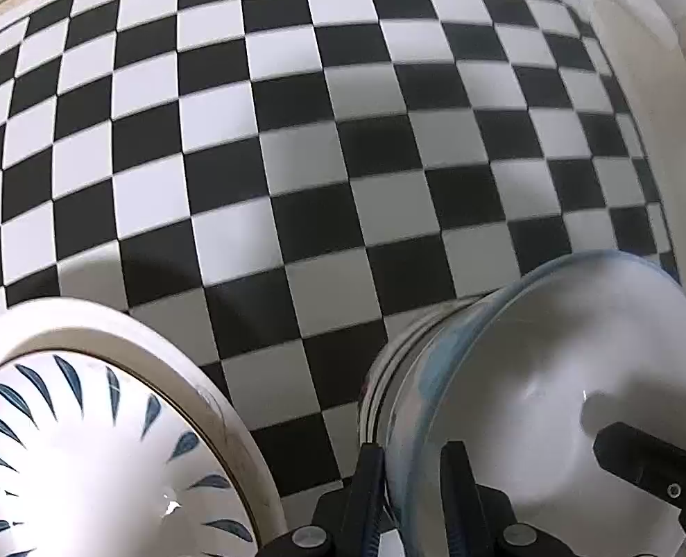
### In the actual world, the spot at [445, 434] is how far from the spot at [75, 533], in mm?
203

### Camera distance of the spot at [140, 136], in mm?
218

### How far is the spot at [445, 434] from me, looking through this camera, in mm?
130

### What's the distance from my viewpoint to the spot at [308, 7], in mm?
243

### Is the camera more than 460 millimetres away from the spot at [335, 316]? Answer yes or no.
No

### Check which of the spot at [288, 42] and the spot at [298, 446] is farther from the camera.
spot at [288, 42]

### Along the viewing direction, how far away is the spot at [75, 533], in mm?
164

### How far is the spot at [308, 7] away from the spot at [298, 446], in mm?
270

